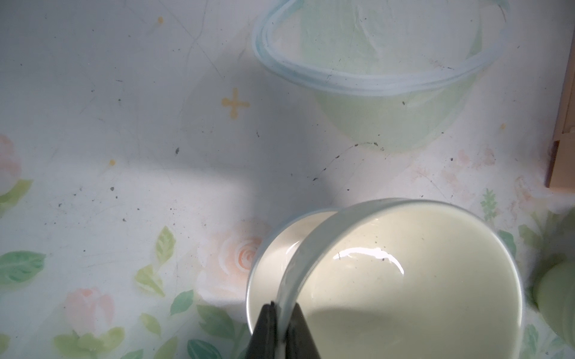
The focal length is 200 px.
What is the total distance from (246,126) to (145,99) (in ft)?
0.278

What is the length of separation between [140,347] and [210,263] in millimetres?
98

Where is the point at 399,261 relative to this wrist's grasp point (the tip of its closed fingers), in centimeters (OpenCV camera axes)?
(7.5, -0.9, 3.3)

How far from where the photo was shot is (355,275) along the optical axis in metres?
0.130

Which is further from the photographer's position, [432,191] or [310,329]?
[432,191]

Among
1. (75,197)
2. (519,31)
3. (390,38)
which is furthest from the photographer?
(519,31)

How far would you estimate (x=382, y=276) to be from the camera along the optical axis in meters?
0.130

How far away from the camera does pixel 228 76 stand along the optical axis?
0.577ft

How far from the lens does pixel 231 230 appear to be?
0.624 feet

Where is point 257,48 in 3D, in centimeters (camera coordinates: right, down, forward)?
(-2.1, -11.9, 17.8)

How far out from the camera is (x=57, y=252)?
6.66 inches

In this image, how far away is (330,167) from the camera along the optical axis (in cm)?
19.9

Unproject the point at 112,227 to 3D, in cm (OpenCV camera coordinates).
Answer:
(-14.6, 2.9, 17.4)

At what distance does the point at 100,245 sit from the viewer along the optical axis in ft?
0.571

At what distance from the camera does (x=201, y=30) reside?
16.9cm

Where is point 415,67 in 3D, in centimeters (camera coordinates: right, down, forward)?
(13.5, -11.8, 20.3)

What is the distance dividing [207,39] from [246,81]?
0.044m

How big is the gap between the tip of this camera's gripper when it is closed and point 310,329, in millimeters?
38

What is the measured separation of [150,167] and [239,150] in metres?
0.077

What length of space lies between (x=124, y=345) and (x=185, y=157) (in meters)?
0.173

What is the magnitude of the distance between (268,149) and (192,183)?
7.4 cm

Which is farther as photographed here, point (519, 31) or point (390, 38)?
point (519, 31)

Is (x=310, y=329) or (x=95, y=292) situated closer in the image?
(x=310, y=329)

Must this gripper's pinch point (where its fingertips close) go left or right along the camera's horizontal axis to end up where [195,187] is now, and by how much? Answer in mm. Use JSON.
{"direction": "left", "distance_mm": 78}

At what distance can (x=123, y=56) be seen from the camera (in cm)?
16.2

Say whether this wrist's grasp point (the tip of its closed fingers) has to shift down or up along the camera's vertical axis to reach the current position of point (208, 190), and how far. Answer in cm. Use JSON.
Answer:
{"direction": "up", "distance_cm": 5.1}

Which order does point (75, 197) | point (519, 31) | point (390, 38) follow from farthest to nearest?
point (519, 31)
point (390, 38)
point (75, 197)
